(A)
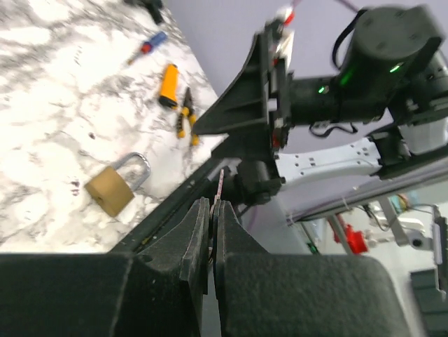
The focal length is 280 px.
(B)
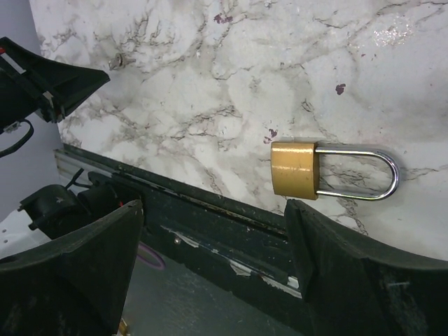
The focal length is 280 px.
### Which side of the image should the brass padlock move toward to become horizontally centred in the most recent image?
left

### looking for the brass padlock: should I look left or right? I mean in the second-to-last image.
left

